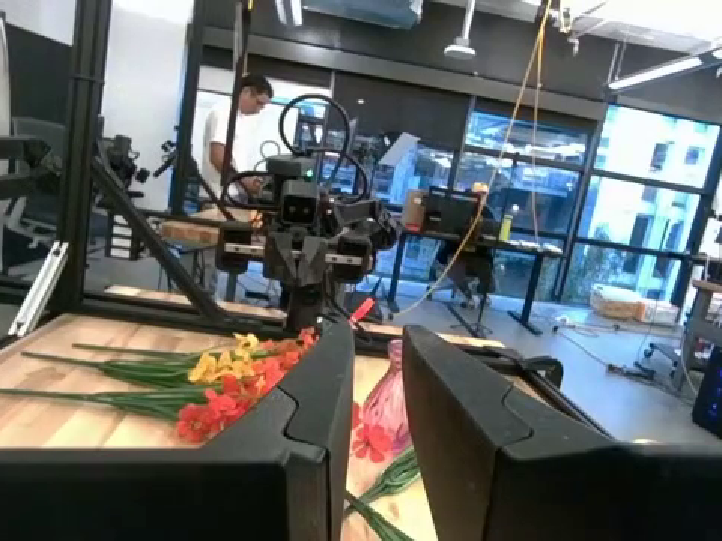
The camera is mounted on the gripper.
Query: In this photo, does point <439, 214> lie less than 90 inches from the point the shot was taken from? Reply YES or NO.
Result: NO.
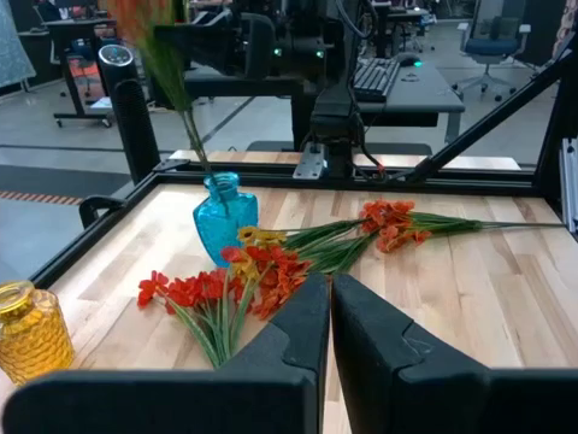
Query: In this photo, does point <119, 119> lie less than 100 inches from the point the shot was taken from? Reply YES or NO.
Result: YES.
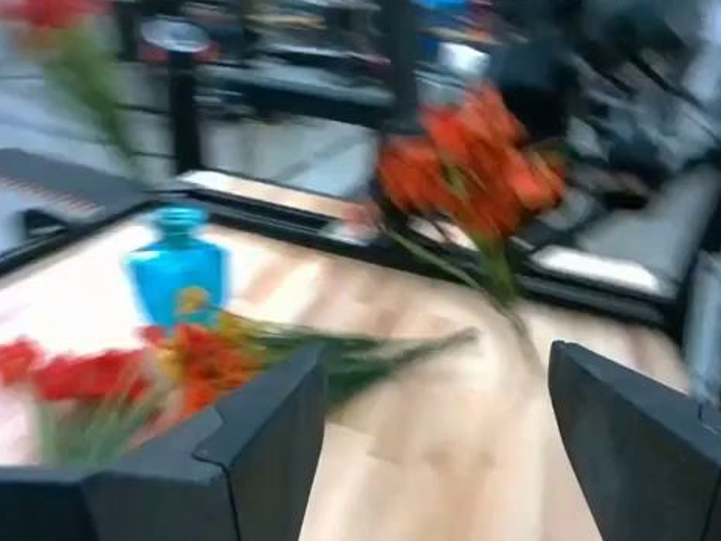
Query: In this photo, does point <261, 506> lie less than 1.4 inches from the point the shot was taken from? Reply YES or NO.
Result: NO.
